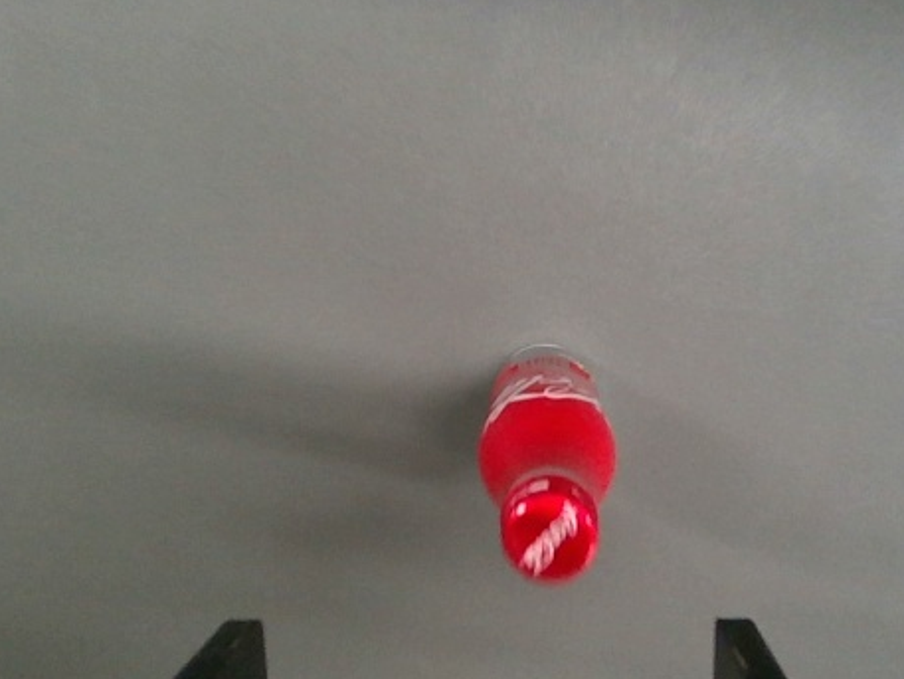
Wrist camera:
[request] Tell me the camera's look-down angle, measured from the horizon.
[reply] Approximately 81 deg
